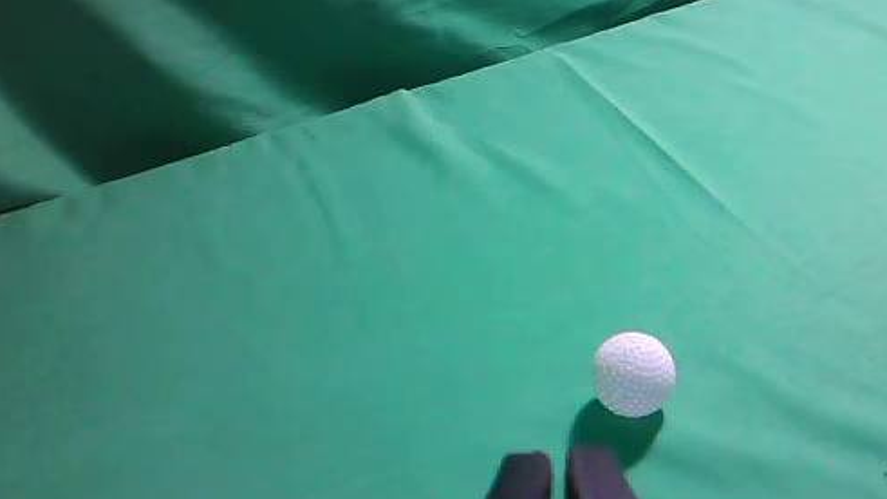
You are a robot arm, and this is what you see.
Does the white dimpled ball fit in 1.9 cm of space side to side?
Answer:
No.
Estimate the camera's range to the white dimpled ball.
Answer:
About 40.7 cm.
